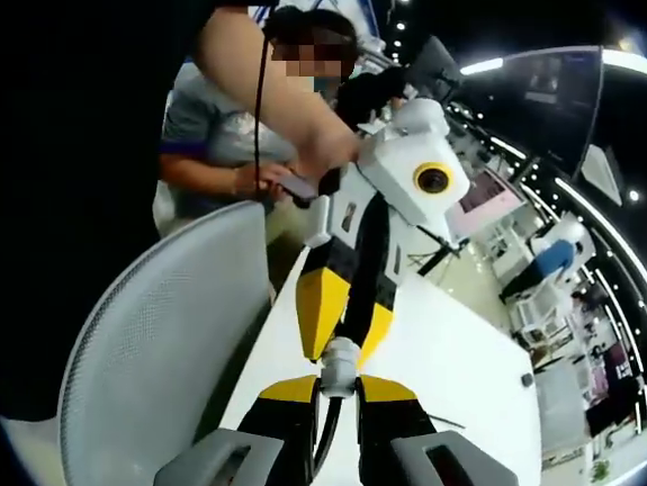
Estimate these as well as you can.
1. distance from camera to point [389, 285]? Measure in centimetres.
~15.3 cm.
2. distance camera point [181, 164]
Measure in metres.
~0.481 m.
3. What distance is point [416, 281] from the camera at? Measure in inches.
~25.3 in.
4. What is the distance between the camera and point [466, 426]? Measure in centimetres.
~35.7 cm.
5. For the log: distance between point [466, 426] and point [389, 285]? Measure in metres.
~0.536 m.
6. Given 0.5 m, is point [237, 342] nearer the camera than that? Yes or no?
Yes.
